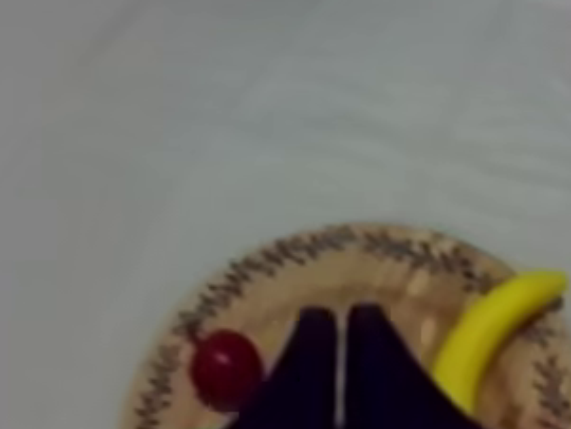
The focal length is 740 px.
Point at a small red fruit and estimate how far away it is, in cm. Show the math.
Pixel: (226, 369)
Opposite edges: (226, 329), (226, 412)
Span in the image = 412 − 329 = 83 px
True span ≈ 5.8 cm
Depth = focal length × true span / span in the image = 740 × 5.8 / 83 = 51.7 cm
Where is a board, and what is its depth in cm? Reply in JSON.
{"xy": [376, 276], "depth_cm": 54.3}
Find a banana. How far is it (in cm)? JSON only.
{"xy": [499, 333], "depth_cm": 46.4}
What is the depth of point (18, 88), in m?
0.670
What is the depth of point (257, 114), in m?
0.664
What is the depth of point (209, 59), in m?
0.719
